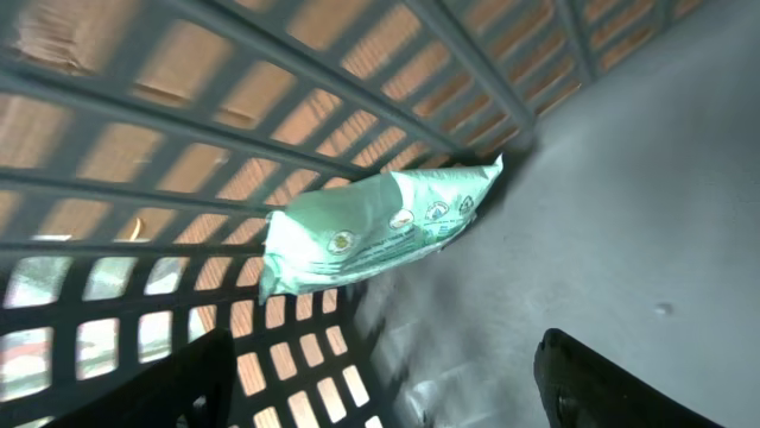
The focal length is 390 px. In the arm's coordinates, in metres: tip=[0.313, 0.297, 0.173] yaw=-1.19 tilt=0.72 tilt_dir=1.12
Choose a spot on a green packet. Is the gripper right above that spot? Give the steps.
Green packet: pixel (354, 230)
Going straight down, the gripper lands at: (514, 284)
Offset right in the image ~ -0.047 m
Offset up in the image ~ 0.031 m
Image right, in the arm's axes = (cos(yaw), sin(yaw)) = (cos(-1.19), sin(-1.19)) = (0.372, -0.928)
Image up, in the arm's axes = (-sin(yaw), cos(yaw)) = (0.928, 0.372)
Move = offset right * image right + offset up * image up = -0.047 * (0.372, -0.928) + 0.031 * (0.928, 0.372) = (0.011, 0.055) m
New position = tip + move = (0.313, 0.297) + (0.011, 0.055) = (0.324, 0.352) m
Distance to move = sqrt(0.011**2 + 0.055**2) = 0.056 m
Lined up (within 0.02 m)? 0.056 >= 0.02, so no
